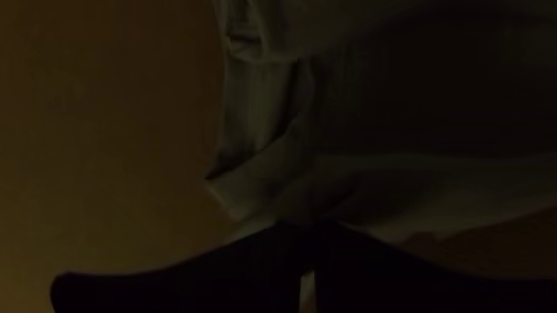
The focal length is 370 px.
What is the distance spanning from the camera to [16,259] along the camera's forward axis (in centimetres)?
22.8

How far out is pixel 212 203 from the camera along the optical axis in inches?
9.10

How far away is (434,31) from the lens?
0.601 feet

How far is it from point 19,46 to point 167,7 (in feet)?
0.403

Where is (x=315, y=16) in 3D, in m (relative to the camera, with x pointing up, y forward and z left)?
(0.075, 0.185, -0.019)

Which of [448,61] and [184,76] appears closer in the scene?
[448,61]

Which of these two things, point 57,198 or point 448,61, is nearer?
point 448,61

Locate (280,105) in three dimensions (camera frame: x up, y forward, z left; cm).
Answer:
(2.5, 18.0, -0.1)

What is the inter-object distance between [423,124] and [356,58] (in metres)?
0.052

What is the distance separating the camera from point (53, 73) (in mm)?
216

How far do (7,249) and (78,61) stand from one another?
0.532 feet

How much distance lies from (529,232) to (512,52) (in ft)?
0.493

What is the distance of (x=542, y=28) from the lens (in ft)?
0.597

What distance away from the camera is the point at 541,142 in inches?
7.47

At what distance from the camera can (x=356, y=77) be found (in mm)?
183

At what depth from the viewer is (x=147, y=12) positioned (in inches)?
8.54

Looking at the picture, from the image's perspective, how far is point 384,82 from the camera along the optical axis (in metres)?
0.184

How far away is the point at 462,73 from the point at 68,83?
0.829 ft

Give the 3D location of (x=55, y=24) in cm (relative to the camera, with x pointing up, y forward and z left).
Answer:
(9.0, 21.3, 16.2)

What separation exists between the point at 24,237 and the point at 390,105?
275mm

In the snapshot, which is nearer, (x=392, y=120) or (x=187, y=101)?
(x=392, y=120)
